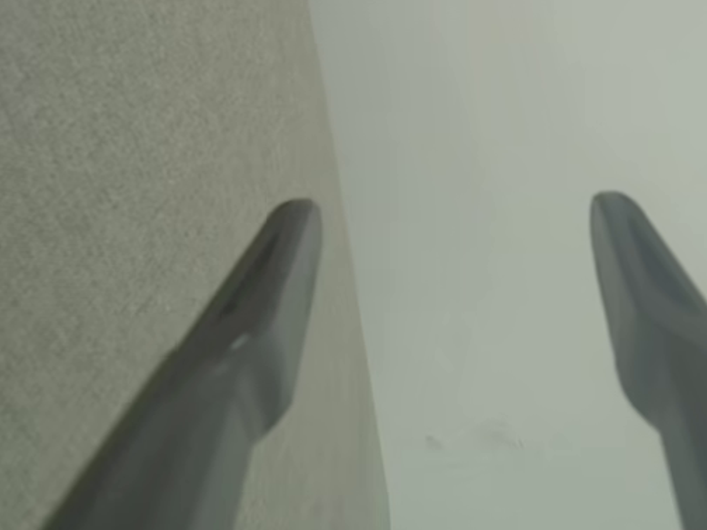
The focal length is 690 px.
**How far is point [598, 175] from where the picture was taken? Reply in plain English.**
I'd say 63.6 cm.

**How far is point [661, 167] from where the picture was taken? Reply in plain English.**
I'd say 61.5 cm.

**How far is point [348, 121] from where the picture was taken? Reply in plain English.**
I'd say 66.1 cm.

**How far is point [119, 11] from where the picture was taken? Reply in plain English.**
I'd say 20.1 cm.

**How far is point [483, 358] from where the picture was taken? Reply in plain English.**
I'd say 83.9 cm.

